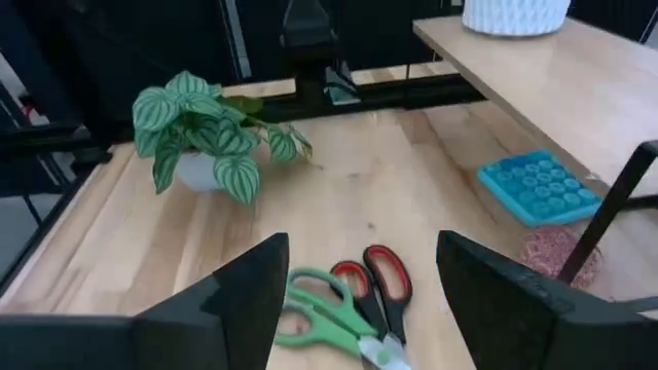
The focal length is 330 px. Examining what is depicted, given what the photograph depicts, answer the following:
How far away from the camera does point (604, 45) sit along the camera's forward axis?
0.367 metres

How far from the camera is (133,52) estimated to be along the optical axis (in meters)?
0.494

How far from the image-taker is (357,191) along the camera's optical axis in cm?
43.6

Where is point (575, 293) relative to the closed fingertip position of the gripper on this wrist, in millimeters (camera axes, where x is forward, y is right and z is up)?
(-44, 38, -2)

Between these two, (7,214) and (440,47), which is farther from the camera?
(7,214)

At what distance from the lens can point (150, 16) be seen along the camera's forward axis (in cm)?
121.2

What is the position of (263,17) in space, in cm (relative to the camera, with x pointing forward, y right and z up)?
(127.2, -25.5, 65.4)

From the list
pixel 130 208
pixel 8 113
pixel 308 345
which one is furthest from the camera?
pixel 8 113

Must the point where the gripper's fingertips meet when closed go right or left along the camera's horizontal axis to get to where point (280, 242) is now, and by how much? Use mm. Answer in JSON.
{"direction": "left", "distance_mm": 25}

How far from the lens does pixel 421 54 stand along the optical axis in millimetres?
1396

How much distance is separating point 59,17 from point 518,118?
23.03 inches

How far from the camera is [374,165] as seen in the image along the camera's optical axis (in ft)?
1.555

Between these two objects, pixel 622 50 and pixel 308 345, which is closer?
pixel 308 345

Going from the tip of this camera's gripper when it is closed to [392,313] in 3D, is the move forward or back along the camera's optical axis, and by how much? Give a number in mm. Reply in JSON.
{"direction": "forward", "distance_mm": 185}

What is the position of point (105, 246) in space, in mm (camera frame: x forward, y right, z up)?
(394, -268, -69)

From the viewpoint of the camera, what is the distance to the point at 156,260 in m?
0.372

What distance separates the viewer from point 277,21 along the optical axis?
1286 mm

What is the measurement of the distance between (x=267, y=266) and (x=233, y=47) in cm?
142.1

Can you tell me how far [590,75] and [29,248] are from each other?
647 mm

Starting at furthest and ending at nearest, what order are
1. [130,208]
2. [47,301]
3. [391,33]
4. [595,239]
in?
[391,33], [130,208], [47,301], [595,239]

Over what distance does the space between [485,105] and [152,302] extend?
1.907ft

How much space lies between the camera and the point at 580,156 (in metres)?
0.222

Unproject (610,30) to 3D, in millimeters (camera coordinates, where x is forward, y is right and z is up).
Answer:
(1388, 1177, 665)

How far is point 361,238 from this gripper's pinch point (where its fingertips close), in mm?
269

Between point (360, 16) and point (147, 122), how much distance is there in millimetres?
1105

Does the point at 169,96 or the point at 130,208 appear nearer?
the point at 169,96

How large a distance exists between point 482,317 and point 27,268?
48.8 cm
